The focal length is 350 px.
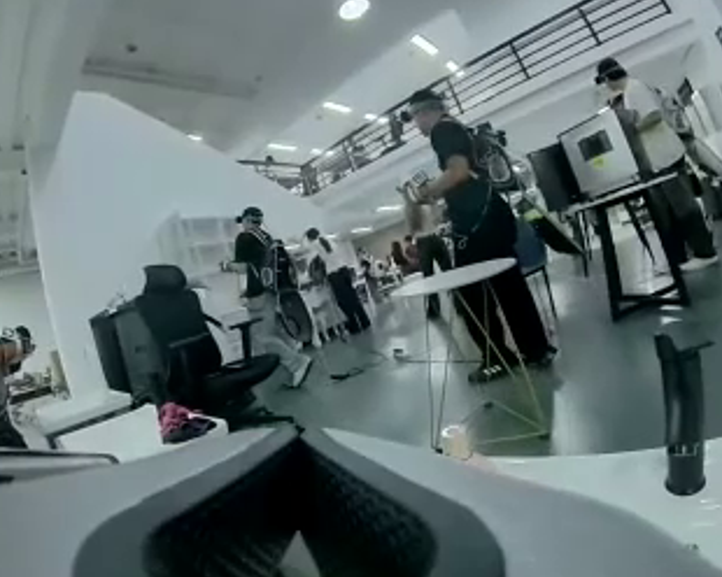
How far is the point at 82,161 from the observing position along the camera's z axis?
7.987ft

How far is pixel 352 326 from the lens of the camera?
4.518m

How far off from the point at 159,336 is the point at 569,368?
219.3 centimetres

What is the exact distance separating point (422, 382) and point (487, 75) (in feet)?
17.615

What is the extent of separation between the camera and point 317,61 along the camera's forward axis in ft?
20.500

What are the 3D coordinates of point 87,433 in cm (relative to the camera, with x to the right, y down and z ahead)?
(-101.8, 58.6, 106.2)

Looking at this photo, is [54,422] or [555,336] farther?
[555,336]

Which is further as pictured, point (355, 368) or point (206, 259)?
point (206, 259)

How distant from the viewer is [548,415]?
135.5cm

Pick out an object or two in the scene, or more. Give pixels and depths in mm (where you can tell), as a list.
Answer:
- bottle (459, 438): 407 mm
- faucet (683, 408)

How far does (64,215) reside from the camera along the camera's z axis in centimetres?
201.5

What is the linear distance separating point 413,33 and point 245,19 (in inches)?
128.28

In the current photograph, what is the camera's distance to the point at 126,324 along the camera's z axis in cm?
200.4

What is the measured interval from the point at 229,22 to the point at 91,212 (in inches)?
171.90

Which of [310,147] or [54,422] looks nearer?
[54,422]

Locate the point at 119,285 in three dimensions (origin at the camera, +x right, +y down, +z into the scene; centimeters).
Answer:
(-202.1, -0.1, 255.3)

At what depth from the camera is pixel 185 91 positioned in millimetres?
5710

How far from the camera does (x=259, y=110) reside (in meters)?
7.222
